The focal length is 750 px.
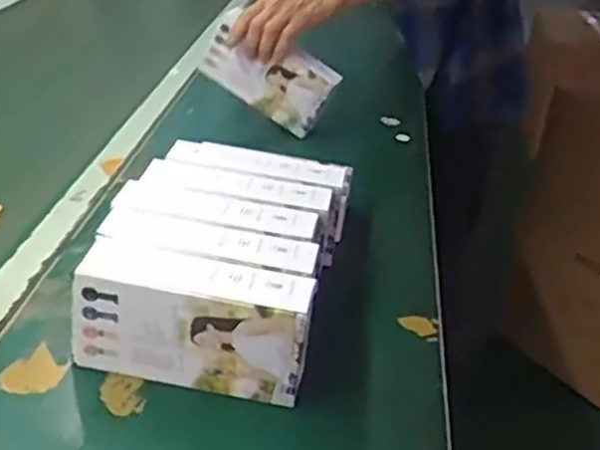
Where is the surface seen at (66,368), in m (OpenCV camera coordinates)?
(-0.198, 0.122, 0.640)

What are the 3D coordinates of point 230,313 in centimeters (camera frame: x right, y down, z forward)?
(-5.5, 6.9, 59.0)

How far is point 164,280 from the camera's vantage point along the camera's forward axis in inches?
23.39

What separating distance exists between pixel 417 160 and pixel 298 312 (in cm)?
54.7

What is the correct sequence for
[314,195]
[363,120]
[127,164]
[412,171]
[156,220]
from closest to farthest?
[156,220] → [314,195] → [127,164] → [412,171] → [363,120]

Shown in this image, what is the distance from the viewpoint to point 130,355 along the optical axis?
24.57 inches

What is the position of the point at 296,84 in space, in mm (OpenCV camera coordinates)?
(-5, -197, 1045)

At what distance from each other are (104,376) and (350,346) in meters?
0.219

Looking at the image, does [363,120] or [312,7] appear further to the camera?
[363,120]

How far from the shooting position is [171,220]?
0.670 meters

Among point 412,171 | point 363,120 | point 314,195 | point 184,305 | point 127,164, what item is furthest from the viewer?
point 363,120

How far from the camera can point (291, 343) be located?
59.3 cm

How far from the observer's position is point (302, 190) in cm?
75.7

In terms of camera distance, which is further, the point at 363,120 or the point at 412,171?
the point at 363,120

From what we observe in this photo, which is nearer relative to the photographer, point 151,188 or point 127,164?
point 151,188

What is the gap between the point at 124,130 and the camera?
123.1cm

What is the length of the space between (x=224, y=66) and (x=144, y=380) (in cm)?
56.4

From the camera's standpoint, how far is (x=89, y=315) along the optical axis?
0.610 m

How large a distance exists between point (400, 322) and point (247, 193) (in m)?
0.199

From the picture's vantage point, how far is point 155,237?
63.9 centimetres

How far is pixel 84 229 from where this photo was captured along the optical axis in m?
0.828

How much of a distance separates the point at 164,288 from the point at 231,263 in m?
0.065

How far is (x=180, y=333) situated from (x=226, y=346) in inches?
1.51
